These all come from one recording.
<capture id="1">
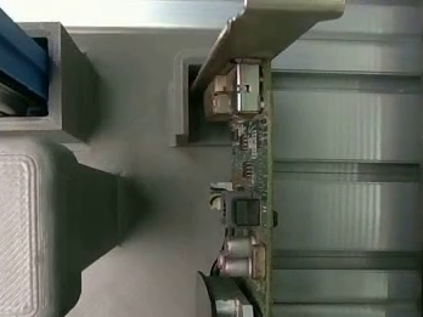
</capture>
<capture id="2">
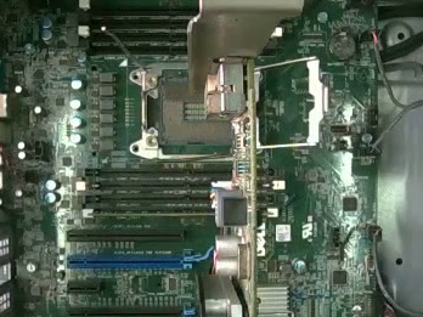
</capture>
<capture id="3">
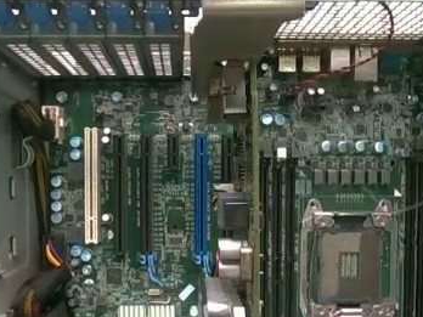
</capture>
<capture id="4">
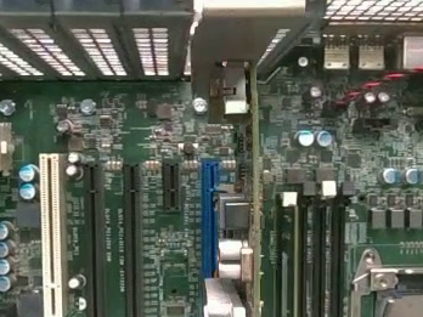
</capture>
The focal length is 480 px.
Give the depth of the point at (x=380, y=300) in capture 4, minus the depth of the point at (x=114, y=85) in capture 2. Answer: -12 centimetres
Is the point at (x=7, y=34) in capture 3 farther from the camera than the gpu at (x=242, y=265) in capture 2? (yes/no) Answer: yes
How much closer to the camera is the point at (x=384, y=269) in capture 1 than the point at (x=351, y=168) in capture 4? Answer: 5 centimetres
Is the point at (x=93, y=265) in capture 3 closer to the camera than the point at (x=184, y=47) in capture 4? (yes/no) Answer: no
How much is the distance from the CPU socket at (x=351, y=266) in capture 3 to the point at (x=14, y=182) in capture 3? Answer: 26 centimetres
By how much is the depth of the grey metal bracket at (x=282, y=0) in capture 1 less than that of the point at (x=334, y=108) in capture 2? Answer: 29 centimetres
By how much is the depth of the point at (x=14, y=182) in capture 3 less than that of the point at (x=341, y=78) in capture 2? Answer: 8 centimetres
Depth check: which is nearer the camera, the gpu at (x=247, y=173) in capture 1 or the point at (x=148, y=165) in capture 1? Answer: the gpu at (x=247, y=173) in capture 1
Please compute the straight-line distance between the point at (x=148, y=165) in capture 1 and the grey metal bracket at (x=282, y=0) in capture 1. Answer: 13 centimetres
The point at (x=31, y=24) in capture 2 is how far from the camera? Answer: 38 centimetres
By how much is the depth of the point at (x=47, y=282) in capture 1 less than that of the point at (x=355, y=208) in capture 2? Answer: 31 centimetres
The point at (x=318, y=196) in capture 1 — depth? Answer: 21 centimetres
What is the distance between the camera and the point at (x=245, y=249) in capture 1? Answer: 14 centimetres
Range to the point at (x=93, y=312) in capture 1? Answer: 20 centimetres
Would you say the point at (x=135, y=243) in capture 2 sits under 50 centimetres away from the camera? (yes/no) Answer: yes
